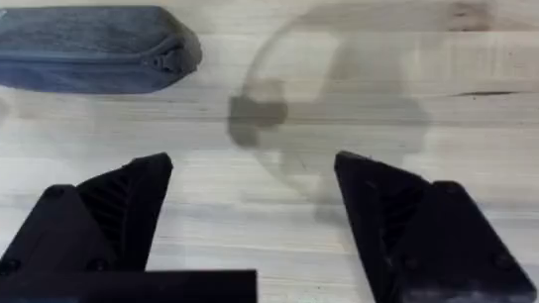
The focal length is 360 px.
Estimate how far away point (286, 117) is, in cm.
37.4
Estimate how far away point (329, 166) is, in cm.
38.0
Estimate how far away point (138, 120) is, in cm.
39.4
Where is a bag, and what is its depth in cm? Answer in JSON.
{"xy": [68, 37], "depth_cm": 29.7}
